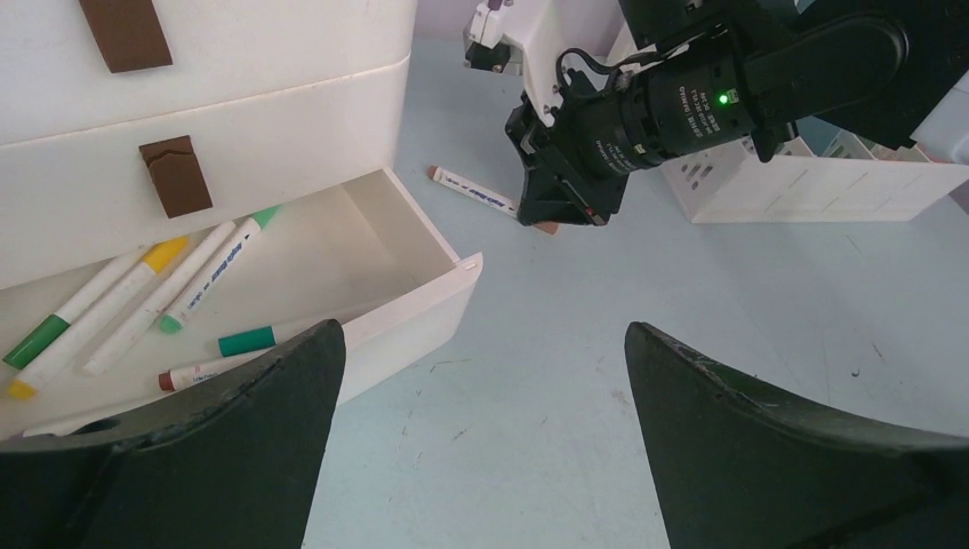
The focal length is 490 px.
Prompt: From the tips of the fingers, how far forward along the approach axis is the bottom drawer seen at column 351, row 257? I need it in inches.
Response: 6.2in in the pointing direction.

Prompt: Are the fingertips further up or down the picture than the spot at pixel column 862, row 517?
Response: The fingertips are further up in the picture.

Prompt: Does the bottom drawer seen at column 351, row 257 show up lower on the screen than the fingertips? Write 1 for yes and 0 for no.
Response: 0.

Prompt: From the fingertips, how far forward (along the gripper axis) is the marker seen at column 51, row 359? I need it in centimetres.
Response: 5.2cm in the pointing direction.

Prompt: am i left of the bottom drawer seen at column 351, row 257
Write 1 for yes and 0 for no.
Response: 0

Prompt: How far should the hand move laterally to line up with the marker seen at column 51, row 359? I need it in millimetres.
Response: Probably 233mm left.

